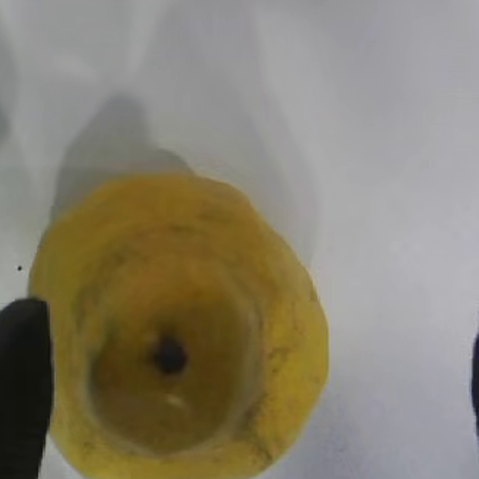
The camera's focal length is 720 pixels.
Q1. What's the sideways correction so the jaws line up with the pear at (x=178, y=338)?
A1. left by 0.5 inches

Q2. What's the camera depth reading for the pear at (x=178, y=338)?
A2. 4.6 inches

